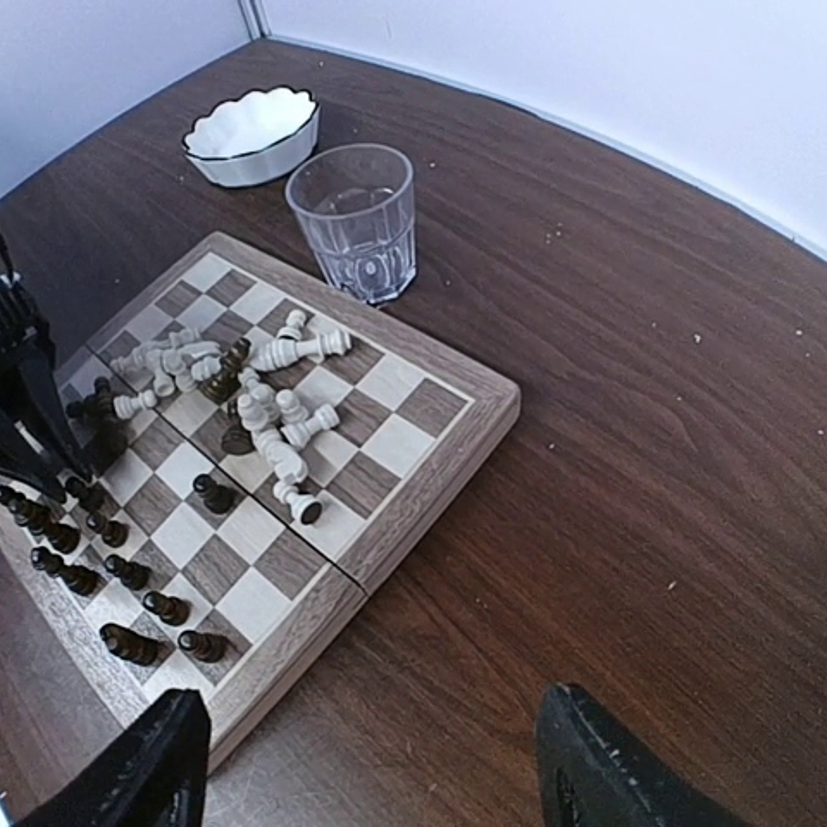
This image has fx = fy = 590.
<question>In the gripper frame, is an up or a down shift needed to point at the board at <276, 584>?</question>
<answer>For pointing at the board at <276, 584>, the required vertical shift in the tool frame is down.</answer>
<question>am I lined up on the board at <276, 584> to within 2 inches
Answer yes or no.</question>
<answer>No</answer>
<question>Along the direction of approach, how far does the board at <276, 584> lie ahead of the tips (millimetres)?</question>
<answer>The forward distance from the fingertips along the gripper's pointing direction to the board at <276, 584> is 165 millimetres.</answer>
